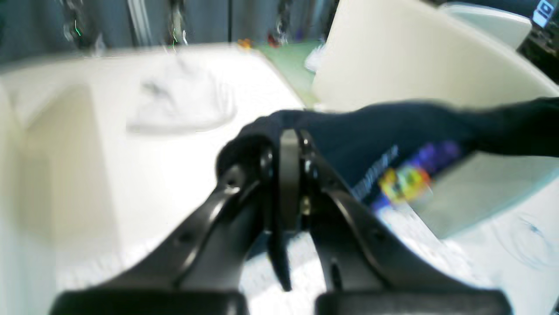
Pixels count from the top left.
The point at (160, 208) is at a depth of 43.2 centimetres.
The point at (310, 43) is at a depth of 96.5 centimetres.
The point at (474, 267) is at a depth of 52.2 centimetres.
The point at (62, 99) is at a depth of 56.0 centimetres.
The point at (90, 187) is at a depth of 43.6 centimetres.
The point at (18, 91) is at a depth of 55.4 centimetres.
